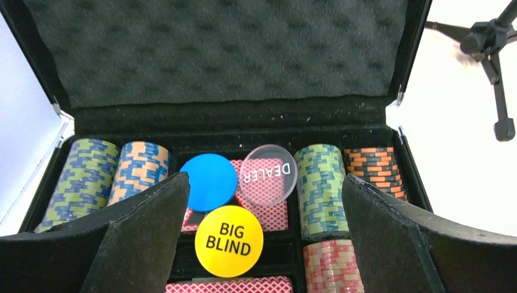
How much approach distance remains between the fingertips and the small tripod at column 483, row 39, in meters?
The small tripod at column 483, row 39 is 0.193 meters ahead.
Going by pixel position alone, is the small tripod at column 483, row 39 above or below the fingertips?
In the photo, the small tripod at column 483, row 39 is above the fingertips.
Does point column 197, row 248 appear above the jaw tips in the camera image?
No.
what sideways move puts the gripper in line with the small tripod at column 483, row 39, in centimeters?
Close to 24.2 centimeters to the right.
